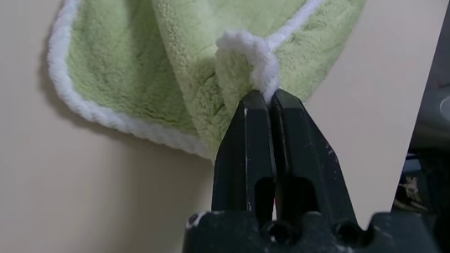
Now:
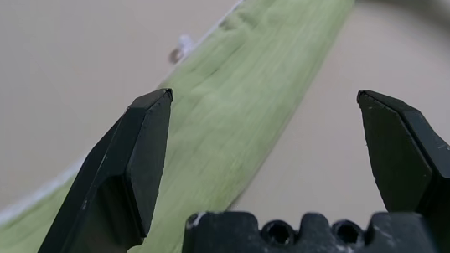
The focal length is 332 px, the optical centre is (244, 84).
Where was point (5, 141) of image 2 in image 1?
out of view
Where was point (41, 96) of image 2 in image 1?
out of view
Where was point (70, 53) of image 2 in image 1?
out of view
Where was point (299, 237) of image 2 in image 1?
on the gripper
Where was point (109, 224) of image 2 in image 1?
on the gripper
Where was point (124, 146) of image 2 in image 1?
on the gripper
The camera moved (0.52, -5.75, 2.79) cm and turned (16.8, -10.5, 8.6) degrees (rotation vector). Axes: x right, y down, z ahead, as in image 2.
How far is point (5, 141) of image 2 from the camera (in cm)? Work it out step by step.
Match in image 1: out of view, so can't triangulate
Depth by eye ~ 24.2 cm
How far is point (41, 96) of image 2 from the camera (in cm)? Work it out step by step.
Match in image 1: out of view, so can't triangulate
Depth by eye ~ 27.4 cm
